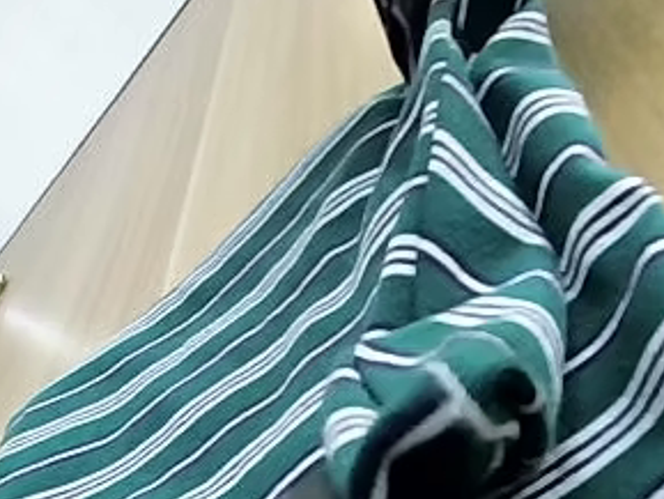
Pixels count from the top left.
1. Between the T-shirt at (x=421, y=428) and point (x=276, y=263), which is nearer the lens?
The T-shirt at (x=421, y=428).
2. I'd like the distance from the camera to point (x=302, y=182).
It's roughly 259 millimeters from the lens.
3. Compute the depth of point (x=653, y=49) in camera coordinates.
Maybe 171 millimeters.
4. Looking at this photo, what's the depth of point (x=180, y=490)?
It's roughly 160 millimeters from the lens.
